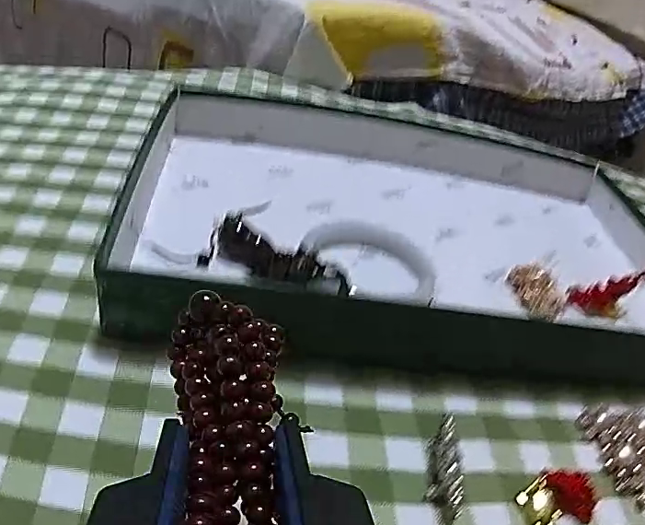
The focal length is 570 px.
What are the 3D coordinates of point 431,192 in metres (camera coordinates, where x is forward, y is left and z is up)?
(0.379, -0.075, 0.048)

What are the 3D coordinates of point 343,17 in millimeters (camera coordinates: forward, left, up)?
(584, -30, 267)

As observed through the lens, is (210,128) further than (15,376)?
Yes

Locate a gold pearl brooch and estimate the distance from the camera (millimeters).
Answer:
[628, 441], 213 millimeters

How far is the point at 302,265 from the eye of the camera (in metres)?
0.252

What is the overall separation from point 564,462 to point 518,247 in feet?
0.539

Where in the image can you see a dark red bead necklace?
(228, 441)

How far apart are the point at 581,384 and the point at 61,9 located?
109.1 cm

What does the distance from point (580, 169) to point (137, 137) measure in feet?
1.106

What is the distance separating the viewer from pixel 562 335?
0.227m

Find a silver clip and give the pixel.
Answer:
(444, 469)

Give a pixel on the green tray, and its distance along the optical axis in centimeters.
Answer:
[325, 340], 22.0 centimeters

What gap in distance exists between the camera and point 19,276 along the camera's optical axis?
23.1 cm

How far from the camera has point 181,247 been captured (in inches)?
10.66

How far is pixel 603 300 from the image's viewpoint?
0.298 metres

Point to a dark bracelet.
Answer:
[265,252]

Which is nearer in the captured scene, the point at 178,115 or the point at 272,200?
the point at 272,200

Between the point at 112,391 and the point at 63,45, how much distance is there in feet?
3.303

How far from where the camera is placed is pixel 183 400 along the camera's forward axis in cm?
12.8

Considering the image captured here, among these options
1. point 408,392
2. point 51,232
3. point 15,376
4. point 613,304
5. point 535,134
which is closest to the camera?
point 15,376

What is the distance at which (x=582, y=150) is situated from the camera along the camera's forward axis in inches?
51.09

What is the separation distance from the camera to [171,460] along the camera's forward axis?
0.096 metres
